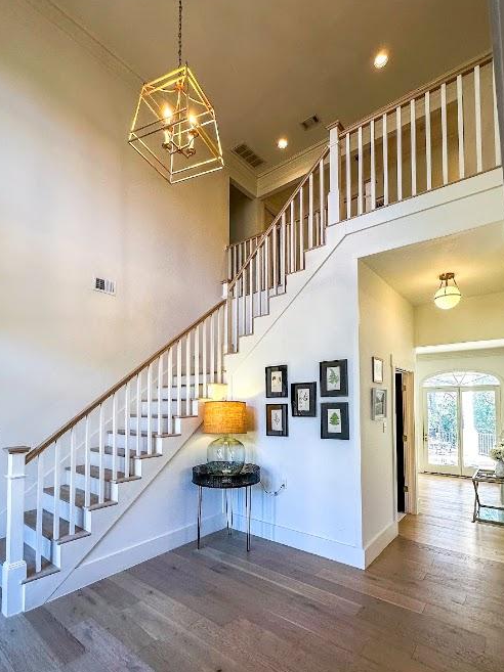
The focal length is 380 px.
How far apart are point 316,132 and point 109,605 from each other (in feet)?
23.6

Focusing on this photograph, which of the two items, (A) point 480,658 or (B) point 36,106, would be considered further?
(B) point 36,106

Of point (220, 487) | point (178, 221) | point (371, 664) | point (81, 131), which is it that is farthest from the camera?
point (178, 221)

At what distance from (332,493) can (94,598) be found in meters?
2.24

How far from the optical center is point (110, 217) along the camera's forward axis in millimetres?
4924

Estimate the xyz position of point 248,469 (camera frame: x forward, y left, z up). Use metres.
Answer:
(4.10, 0.04, -1.46)

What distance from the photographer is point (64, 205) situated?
14.5 feet

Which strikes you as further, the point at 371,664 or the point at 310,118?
the point at 310,118

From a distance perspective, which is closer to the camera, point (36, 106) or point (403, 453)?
point (36, 106)

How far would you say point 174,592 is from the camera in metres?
3.11

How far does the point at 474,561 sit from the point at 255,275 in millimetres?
4114

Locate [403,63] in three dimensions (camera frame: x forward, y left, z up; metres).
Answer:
(5.39, -2.17, 3.92)

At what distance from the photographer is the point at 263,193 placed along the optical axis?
313 inches

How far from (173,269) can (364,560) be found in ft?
14.7

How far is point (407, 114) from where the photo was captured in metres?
5.46

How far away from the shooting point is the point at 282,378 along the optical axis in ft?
13.9

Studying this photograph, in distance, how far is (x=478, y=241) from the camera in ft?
11.2

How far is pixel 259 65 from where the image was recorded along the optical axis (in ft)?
17.8

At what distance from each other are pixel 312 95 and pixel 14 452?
6218 mm

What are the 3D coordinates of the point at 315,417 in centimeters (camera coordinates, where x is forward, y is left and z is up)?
(393, -66, -85)

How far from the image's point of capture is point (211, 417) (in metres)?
4.01

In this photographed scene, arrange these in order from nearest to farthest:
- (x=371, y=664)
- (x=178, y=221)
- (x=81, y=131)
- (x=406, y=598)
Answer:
(x=371, y=664), (x=406, y=598), (x=81, y=131), (x=178, y=221)

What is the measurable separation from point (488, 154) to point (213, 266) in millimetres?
4427
